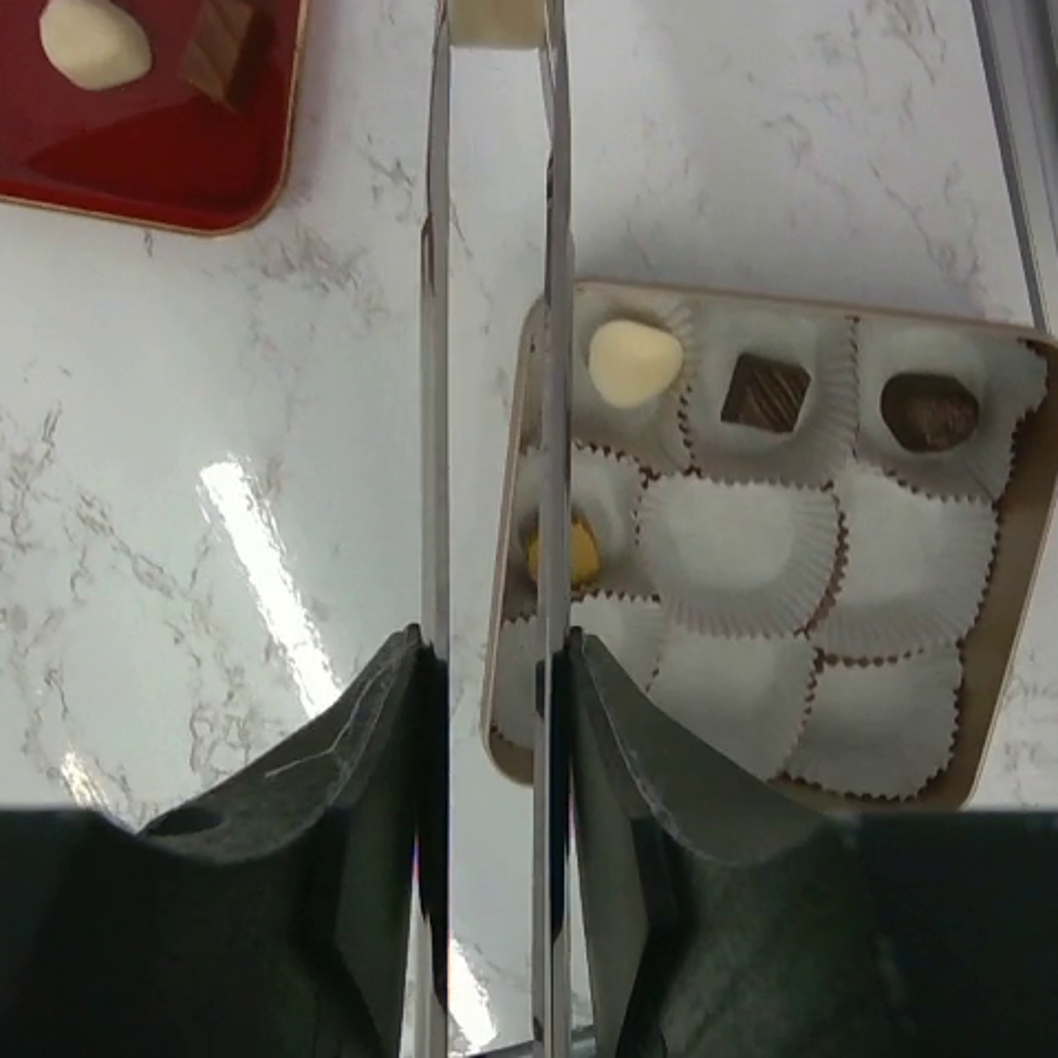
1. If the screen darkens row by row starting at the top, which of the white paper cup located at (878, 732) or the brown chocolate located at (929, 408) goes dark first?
the brown chocolate
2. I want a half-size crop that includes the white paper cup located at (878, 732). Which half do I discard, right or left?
left
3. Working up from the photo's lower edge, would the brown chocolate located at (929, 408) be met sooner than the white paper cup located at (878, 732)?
no
